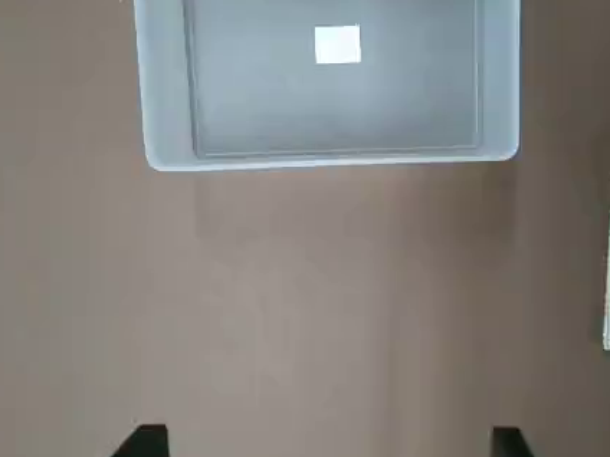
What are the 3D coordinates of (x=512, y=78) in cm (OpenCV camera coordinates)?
(17.9, -12.9, 46.9)

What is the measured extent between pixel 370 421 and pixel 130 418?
26.9cm

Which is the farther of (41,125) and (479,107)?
(41,125)

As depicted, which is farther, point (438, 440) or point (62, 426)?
point (62, 426)

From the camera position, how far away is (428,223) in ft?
1.903

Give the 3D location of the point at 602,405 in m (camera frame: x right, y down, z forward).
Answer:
(0.329, 0.197, 0.577)

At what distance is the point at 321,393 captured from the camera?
1.998 ft

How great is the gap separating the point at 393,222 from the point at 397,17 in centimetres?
20.7

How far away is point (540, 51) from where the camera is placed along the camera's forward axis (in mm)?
551

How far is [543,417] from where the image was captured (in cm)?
58.5

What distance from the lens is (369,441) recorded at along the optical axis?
1.996 ft

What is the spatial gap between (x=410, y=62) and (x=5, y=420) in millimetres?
595

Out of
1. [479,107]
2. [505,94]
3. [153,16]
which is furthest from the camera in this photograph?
[479,107]

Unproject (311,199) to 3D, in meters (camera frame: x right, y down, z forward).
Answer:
(0.008, -0.030, 0.591)

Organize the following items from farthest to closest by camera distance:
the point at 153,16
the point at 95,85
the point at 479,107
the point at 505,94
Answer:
the point at 95,85 → the point at 479,107 → the point at 153,16 → the point at 505,94

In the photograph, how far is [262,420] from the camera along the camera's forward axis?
2.032ft

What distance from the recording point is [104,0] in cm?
59.4

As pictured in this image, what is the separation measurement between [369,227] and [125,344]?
29.5 cm

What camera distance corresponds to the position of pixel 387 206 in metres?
0.583

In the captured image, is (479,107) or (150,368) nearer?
(479,107)

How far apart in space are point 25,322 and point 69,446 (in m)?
0.149

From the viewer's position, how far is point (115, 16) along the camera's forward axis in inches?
23.42

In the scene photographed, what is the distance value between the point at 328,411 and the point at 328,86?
0.350 metres
